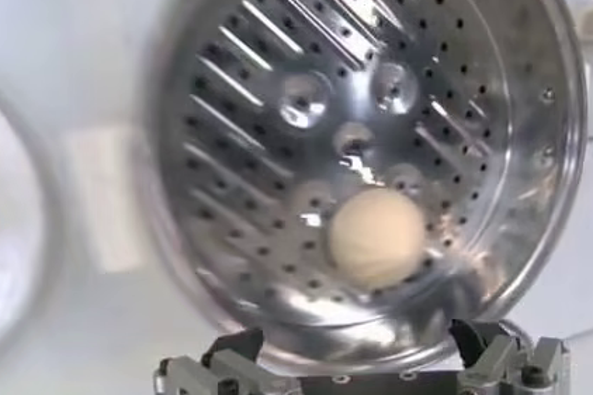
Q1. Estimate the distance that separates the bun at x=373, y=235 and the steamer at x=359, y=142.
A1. about 0.073 m

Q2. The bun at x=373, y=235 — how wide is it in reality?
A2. about 0.070 m

